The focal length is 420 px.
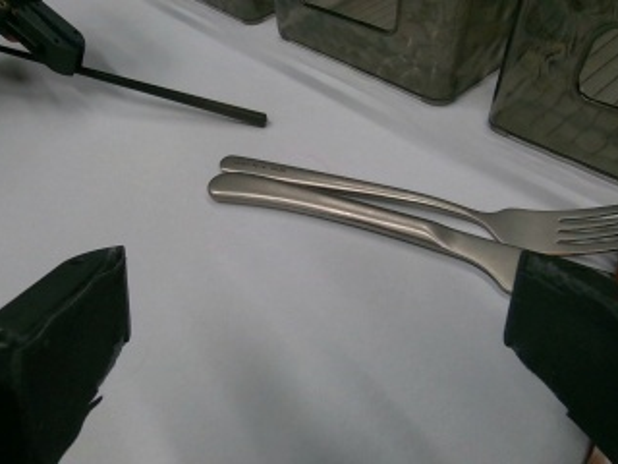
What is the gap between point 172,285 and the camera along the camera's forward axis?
173mm

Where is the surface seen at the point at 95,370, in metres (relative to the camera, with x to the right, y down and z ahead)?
(-0.037, 0.024, 0.069)

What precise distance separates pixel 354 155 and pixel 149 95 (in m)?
0.15

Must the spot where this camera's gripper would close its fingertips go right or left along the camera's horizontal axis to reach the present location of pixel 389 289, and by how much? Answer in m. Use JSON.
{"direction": "right", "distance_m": 0.031}

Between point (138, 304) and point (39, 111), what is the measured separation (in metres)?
0.20

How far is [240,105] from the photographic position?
10.07 inches

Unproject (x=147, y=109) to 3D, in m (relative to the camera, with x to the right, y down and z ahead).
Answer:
(-0.105, -0.080, 0.263)

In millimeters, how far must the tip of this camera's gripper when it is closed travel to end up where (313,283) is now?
57

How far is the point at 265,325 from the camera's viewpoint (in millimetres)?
157

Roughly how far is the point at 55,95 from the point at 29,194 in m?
0.11

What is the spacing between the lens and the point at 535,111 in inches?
7.74

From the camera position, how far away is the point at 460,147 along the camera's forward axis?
212mm

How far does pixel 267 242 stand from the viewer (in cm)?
18.4

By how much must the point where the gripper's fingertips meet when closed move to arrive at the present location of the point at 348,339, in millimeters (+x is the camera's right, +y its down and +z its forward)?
(15, 30, 39)

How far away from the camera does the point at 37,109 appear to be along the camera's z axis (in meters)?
0.28

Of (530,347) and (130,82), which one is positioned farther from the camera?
(130,82)

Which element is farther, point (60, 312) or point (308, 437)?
point (308, 437)

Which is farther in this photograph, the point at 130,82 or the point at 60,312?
the point at 130,82

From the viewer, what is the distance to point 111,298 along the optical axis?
73 millimetres

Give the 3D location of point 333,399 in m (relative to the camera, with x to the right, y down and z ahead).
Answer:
(0.008, 0.055, 0.138)

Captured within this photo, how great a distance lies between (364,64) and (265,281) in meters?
0.16

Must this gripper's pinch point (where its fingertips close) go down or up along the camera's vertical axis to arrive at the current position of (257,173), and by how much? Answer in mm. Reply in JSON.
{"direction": "up", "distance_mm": 38}

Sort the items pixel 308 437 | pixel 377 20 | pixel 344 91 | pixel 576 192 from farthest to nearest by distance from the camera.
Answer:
1. pixel 344 91
2. pixel 377 20
3. pixel 576 192
4. pixel 308 437

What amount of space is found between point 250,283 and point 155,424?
0.06 metres

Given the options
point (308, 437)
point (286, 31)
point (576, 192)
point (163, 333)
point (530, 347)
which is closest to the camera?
point (530, 347)

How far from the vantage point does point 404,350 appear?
147 mm

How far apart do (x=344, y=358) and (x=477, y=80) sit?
0.18 meters
